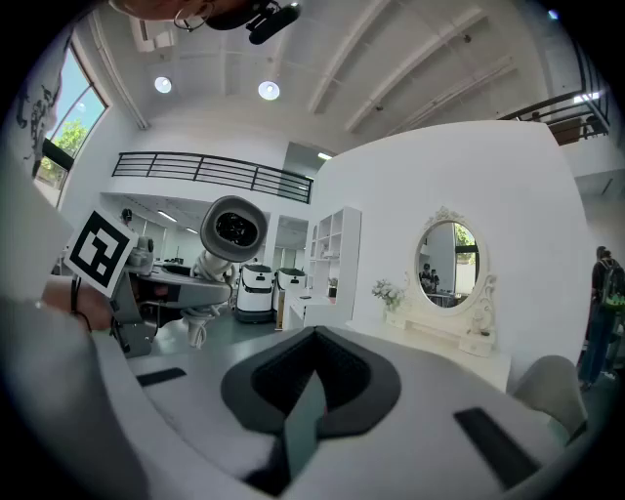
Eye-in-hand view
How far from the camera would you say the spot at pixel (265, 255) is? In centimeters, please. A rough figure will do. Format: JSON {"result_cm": 330}
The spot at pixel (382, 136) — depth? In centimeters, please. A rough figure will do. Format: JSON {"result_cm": 398}
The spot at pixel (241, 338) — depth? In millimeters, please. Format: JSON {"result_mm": 1831}
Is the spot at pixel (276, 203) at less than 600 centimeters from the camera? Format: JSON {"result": true}
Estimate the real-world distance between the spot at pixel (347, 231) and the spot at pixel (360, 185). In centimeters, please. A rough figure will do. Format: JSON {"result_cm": 72}
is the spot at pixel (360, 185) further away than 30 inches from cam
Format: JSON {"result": true}
